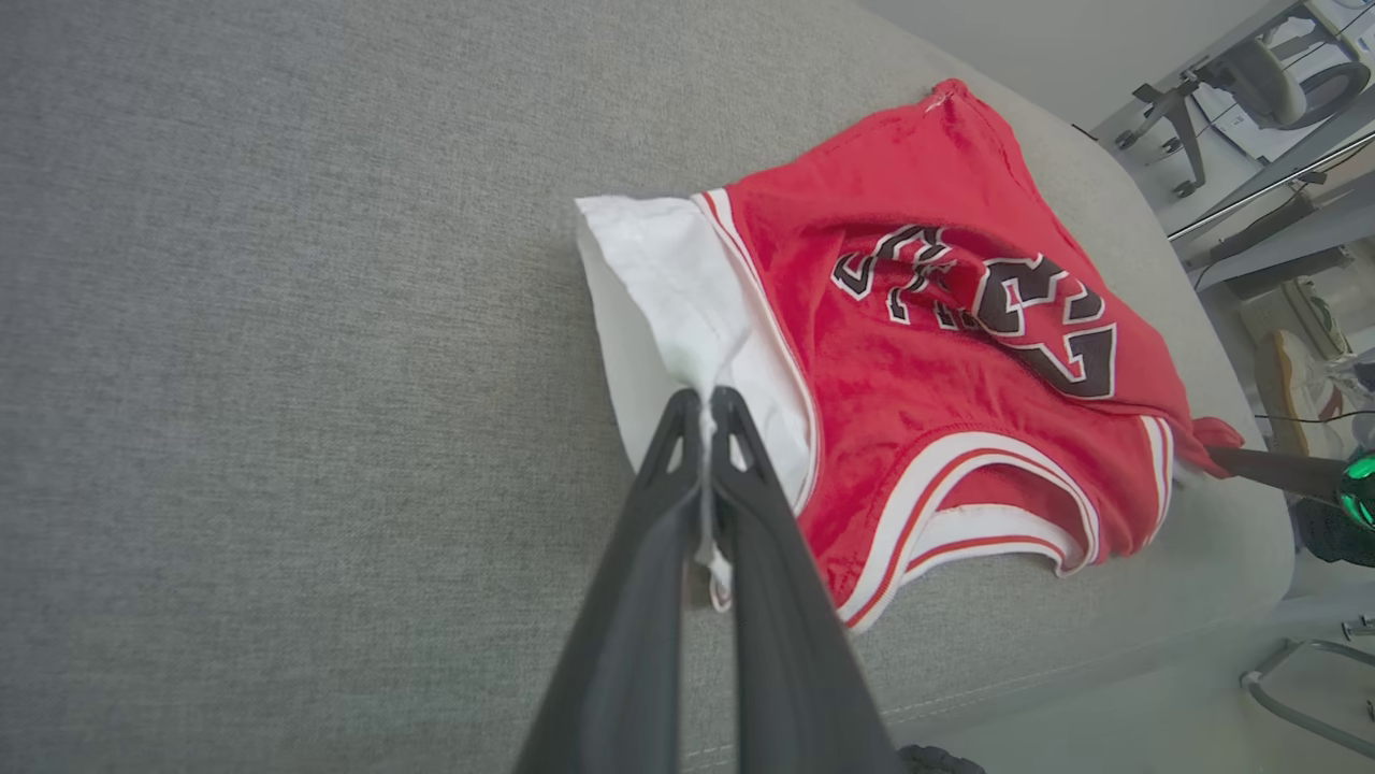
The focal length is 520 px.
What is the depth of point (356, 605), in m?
0.14
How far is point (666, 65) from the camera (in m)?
0.25
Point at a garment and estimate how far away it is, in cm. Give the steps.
Pixel: (924, 337)
Edge pixels: (778, 168), (1072, 571)
Apparent span = √((1072 − 778)² + (571 − 168)²) = 499 px
True span ≈ 25.0 cm
Depth = focal length × true span ÷ apparent span = 520 × 25.0 ÷ 499 = 26.1 cm
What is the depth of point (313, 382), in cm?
14.6
